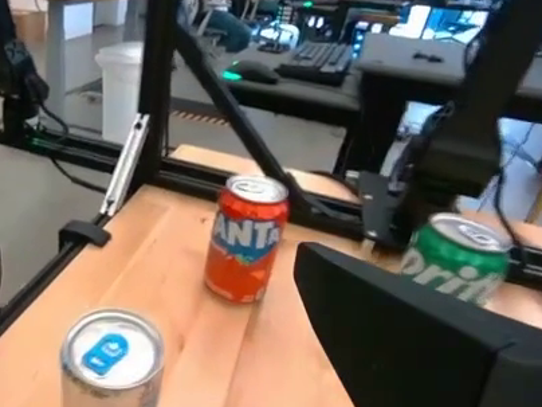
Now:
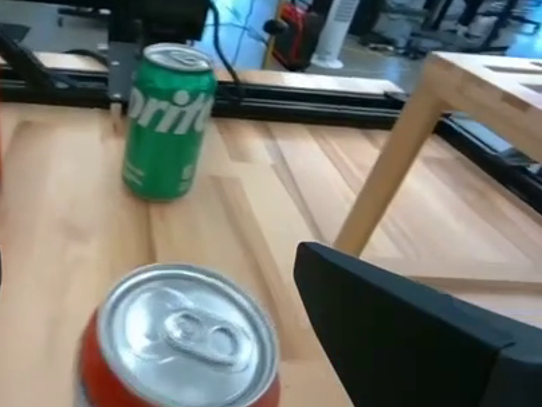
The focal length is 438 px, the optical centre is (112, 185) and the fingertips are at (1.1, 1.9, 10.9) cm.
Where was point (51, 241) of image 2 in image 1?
[308, 362]
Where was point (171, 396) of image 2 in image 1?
out of view
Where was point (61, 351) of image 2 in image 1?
out of view
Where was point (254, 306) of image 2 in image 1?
out of view
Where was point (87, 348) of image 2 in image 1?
out of view
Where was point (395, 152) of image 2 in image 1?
out of view
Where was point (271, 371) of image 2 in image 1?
out of view
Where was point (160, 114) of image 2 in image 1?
[441, 280]
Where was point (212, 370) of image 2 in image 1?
out of view
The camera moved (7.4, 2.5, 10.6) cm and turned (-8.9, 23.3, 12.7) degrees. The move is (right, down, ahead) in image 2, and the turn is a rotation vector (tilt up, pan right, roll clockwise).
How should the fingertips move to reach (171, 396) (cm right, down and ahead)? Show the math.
Same point in image 1: out of view, so can't triangulate
Depth by eye ≈ 11.4 cm
Right of the camera = (x - centre x) · depth / focal length = (171 - 112) · 11.4 / 438 = 1.5 cm
Down from the camera = (y - centre y) · depth / focal length = (396 - 185) · 11.4 / 438 = 5.5 cm
Offset = (right, down, depth) - fingertips = (1.5, 5.5, 11.4) - (1.1, 1.9, 10.9) = (0.4, 3.6, 0.5) cm
Would the fingertips close on that exact spot? no
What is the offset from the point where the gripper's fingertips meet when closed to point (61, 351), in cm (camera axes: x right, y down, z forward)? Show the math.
Same point in image 1: out of view, so can't triangulate
Depth by eye ≈ 25.9 cm
Right of the camera = (x - centre x) · depth / focal length = (61 - 112) · 25.9 / 438 = -3.0 cm
Down from the camera = (y - centre y) · depth / focal length = (351 - 185) · 25.9 / 438 = 9.8 cm
Offset = (right, down, depth) - fingertips = (-3.0, 9.8, 25.9) - (1.1, 1.9, 10.9) = (-4.1, 7.9, 15.0) cm
Would the fingertips close on that exact spot? no
